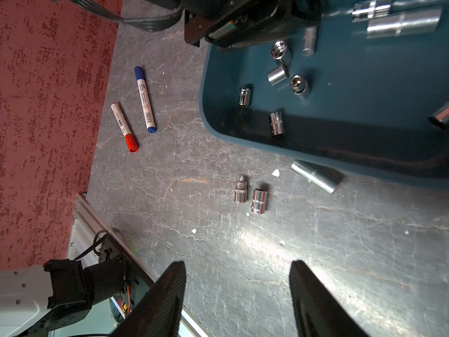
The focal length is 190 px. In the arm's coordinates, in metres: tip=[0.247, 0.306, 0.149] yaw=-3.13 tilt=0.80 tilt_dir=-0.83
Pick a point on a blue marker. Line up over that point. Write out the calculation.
Blue marker: pixel (139, 74)
Where the gripper would land: (306, 227)
Error right in the picture ≈ -0.316 m
Error up in the picture ≈ 0.255 m
Picture right, in the arm's axes = (cos(yaw), sin(yaw)) = (cos(-3.13), sin(-3.13)) = (-1.000, -0.012)
Picture up, in the arm's axes = (-sin(yaw), cos(yaw)) = (0.012, -1.000)
Move = error right × picture right + error up × picture up = -0.316 × (-1.000, -0.012) + 0.255 × (0.012, -1.000) = (0.319, -0.251) m
Target = tip + move = (0.247, 0.306) + (0.319, -0.251) = (0.566, 0.055) m
Length of the move = √(0.319² + (-0.251)²) = 0.406 m
Lined up before moving (within 0.02 m)? 0.406 ≥ 0.02, so no
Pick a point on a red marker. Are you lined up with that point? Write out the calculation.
Red marker: pixel (130, 141)
Where the gripper would land: (306, 227)
Error right in the picture ≈ -0.342 m
Error up in the picture ≈ 0.128 m
Picture right, in the arm's axes = (cos(yaw), sin(yaw)) = (cos(-3.13), sin(-3.13)) = (-1.000, -0.012)
Picture up, in the arm's axes = (-sin(yaw), cos(yaw)) = (0.012, -1.000)
Move = error right × picture right + error up × picture up = -0.342 × (-1.000, -0.012) + 0.128 × (0.012, -1.000) = (0.344, -0.124) m
Target = tip + move = (0.247, 0.306) + (0.344, -0.124) = (0.591, 0.182) m
Length of the move = √(0.344² + (-0.124)²) = 0.366 m
Lined up (within 0.02 m)? 0.366 ≥ 0.02, so no
